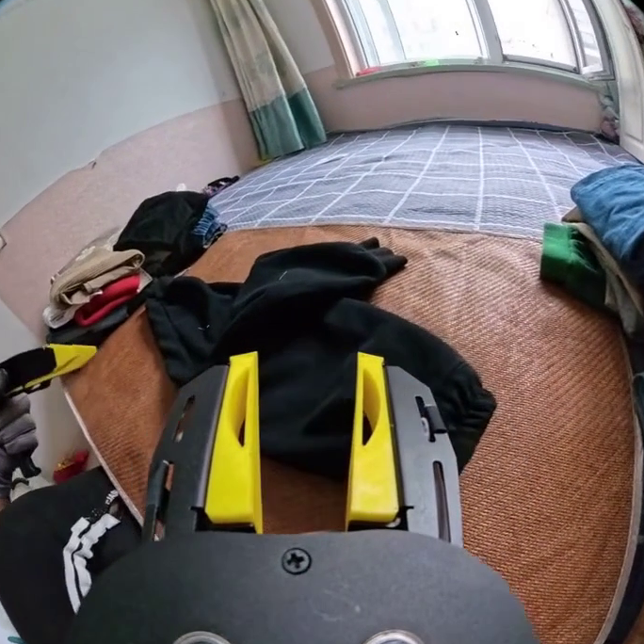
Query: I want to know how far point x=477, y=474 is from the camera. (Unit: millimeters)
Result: 195 mm.
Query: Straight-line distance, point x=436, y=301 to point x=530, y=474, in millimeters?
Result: 263 mm.
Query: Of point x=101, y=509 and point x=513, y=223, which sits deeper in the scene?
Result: Point x=513, y=223.
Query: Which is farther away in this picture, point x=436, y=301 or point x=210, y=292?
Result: Point x=210, y=292.
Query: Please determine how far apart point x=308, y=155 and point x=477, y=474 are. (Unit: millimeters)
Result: 1785 mm.
